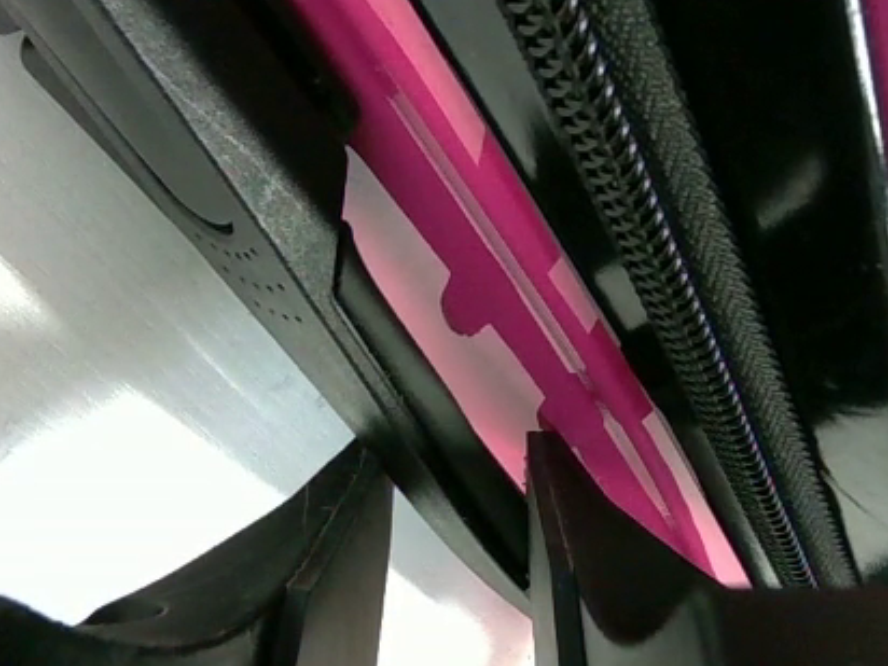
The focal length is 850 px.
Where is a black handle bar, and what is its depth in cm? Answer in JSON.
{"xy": [160, 89], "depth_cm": 8.2}
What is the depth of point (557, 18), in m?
0.081
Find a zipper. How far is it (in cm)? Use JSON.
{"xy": [656, 218], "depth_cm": 9.7}
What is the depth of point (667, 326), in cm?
11.3
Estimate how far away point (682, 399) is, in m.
0.127
